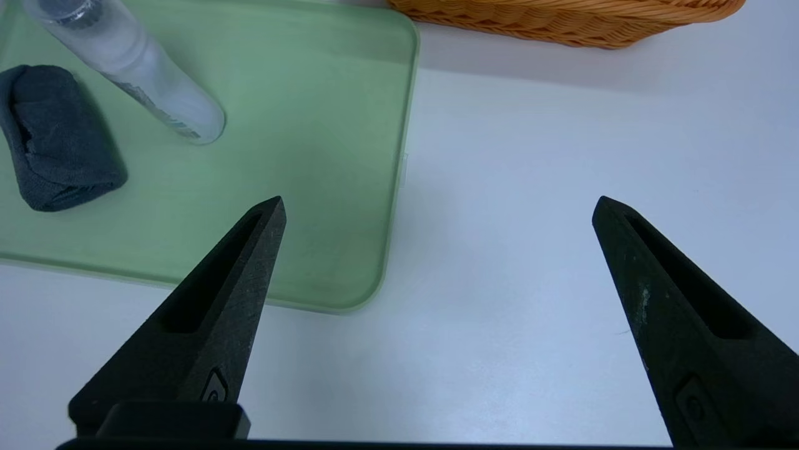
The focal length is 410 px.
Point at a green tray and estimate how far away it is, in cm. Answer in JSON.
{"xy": [303, 64], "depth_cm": 36.3}
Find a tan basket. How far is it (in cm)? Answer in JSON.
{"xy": [606, 24], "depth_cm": 31.6}
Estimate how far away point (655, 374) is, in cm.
8.7
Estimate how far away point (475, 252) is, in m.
0.329
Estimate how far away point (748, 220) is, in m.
0.331
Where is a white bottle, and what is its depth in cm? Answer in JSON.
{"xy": [95, 25], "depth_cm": 21.8}
